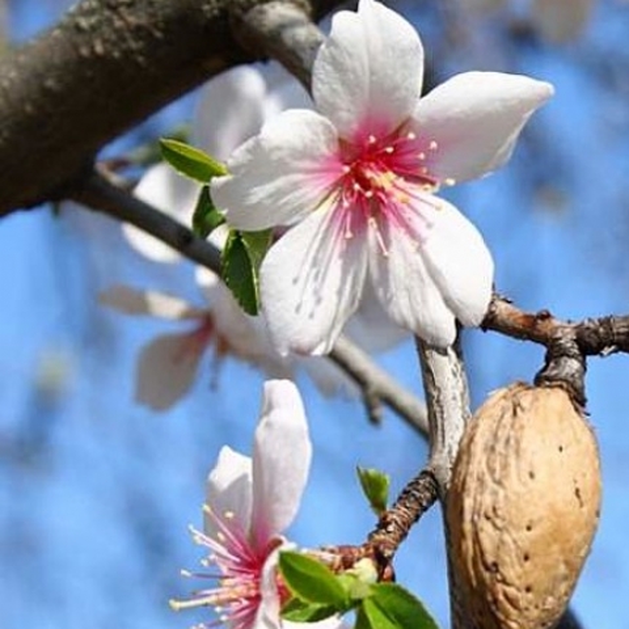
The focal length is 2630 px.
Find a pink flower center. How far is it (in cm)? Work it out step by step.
Position in the image: (387, 184)
Opposite edges: (379, 244), (401, 131)
Size in pixels = √((401 − 379)² + (244 − 131)²) = 115 px
Physical size ≈ 1.5 cm
Distance from the camera = focal length × physical size / size in pixels = 2630 × 1.5 / 115 = 34.3 cm
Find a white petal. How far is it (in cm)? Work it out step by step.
Position in the image: (278, 460)
Opposite edges: (267, 541), (286, 380)
Size in pixels = √((286 − 267)² + (541 − 380)²) = 162 px
Physical size ≈ 2.0 cm
Distance from the camera = focal length × physical size / size in pixels = 2630 × 2.0 / 162 = 32.5 cm
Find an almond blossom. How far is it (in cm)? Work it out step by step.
Position in the image: (218, 139)
Opposite edges: (134, 247), (265, 76)
Size in pixels = √((265 − 134)² + (247 − 76)²) = 215 px
Physical size ≈ 3.4 cm
Distance from the camera = focal length × physical size / size in pixels = 2630 × 3.4 / 215 = 41.6 cm
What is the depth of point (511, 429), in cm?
30.6
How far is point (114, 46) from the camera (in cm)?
37.2
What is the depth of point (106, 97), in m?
0.38
